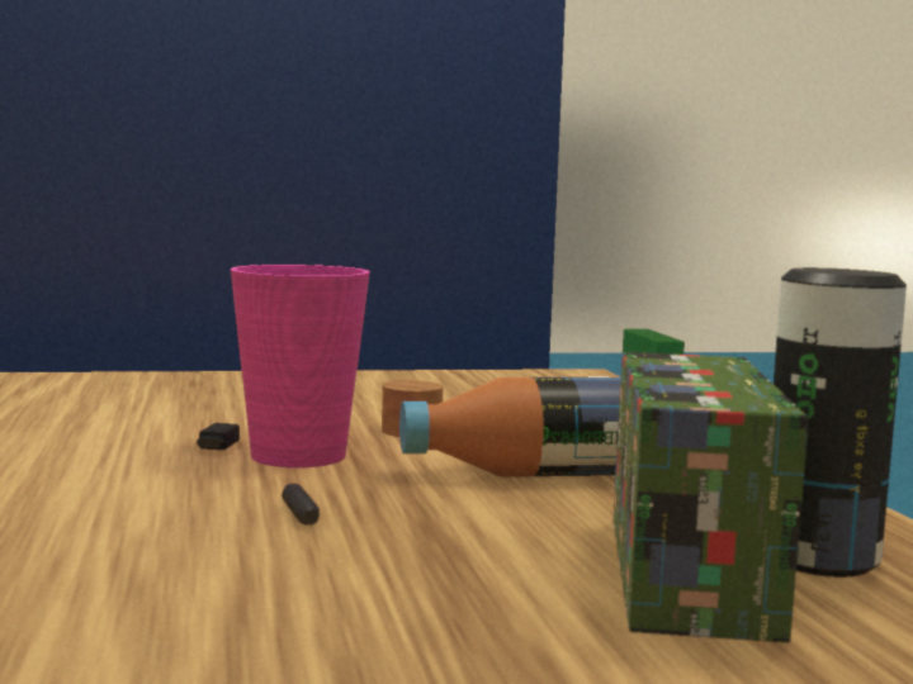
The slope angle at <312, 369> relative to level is 84 deg.
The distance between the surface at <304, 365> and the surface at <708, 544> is 0.29 meters.
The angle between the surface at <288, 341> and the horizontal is 84 deg.
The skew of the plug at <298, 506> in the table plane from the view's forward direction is 21 deg.
